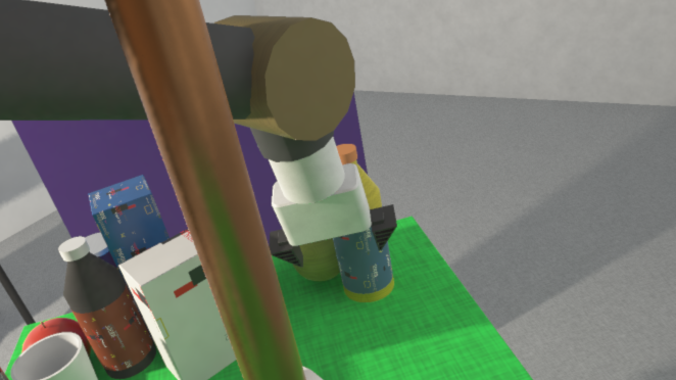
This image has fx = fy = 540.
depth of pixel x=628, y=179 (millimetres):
2265
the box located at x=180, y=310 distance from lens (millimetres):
591
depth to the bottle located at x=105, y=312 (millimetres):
623
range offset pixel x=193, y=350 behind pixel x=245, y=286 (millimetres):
303
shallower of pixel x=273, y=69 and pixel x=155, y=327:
pixel x=273, y=69
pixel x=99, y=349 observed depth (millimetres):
647
